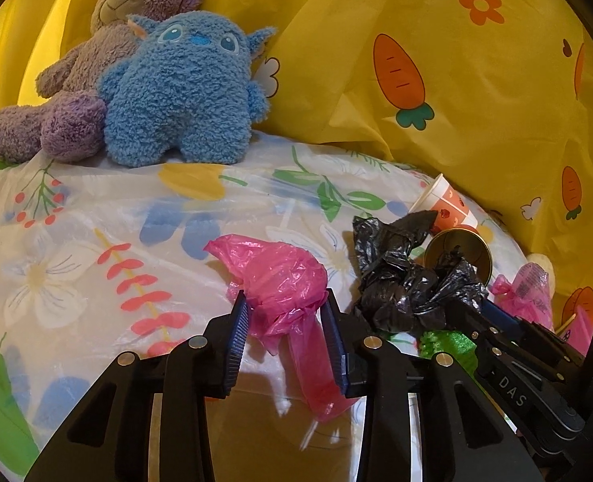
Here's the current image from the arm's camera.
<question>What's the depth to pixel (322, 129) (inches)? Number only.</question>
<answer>11.3</answer>
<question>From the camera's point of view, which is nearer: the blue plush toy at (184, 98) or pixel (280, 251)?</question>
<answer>pixel (280, 251)</answer>
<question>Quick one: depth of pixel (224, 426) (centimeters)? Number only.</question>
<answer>9.3</answer>
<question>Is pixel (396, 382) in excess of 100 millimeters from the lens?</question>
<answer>No.</answer>
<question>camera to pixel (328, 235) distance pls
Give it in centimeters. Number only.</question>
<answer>22.0</answer>
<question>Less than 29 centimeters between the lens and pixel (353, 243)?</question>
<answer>Yes.</answer>
